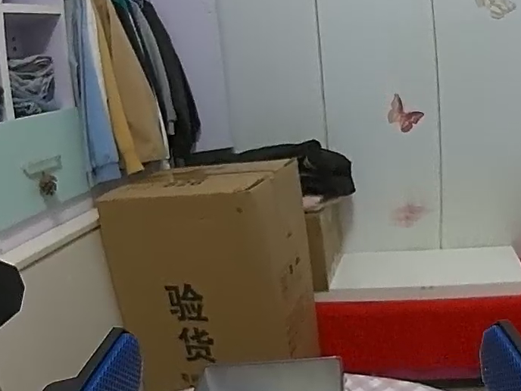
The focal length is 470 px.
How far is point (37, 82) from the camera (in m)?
1.112
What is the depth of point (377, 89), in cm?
159.1
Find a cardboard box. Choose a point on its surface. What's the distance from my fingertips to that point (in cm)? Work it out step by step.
Where the fingertips would meet: at (309, 340), depth ~ 12.9 cm
Cardboard box: at (324, 220), depth ~ 148.3 cm
Forward = object depth - fingertip depth = 148.3 - 12.9 = 135.4 cm
Right of the fingertips ~ 5.8 cm
Down from the fingertips ~ -0.4 cm
Distance = sqrt(forward**2 + right**2 + down**2) = sqrt(135.4**2 + 5.8**2 + (-0.4)**2) = 135.5 cm
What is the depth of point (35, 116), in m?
1.034
